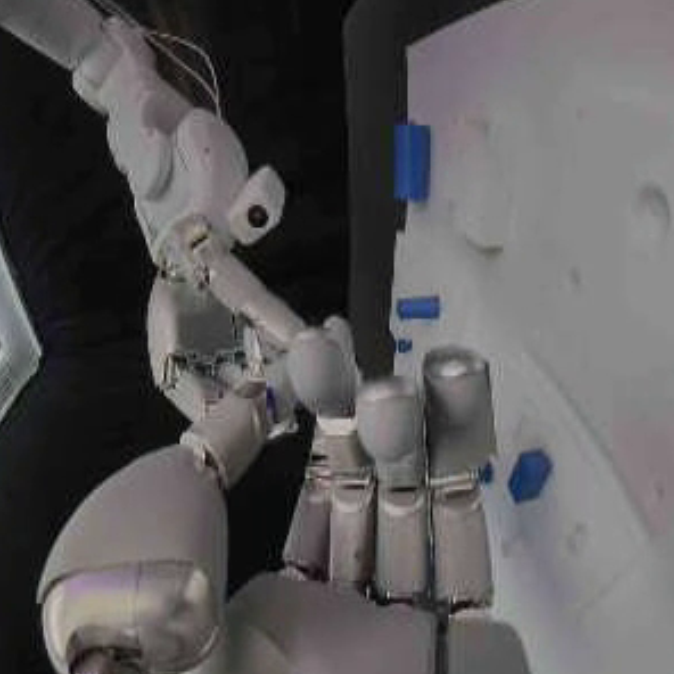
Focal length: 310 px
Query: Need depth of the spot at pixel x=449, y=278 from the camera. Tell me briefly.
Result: Roughly 261 mm.
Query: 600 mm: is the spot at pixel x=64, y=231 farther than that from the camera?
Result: Yep.
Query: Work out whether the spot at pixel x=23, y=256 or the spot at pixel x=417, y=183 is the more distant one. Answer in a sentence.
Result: It would be the spot at pixel x=23, y=256.
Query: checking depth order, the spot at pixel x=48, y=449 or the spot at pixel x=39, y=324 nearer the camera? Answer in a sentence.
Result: Pretty sure it's the spot at pixel x=48, y=449.
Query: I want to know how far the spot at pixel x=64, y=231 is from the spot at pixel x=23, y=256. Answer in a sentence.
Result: My estimate is 425 mm.
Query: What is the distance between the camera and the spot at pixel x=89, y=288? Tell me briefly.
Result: Roughly 1219 mm.
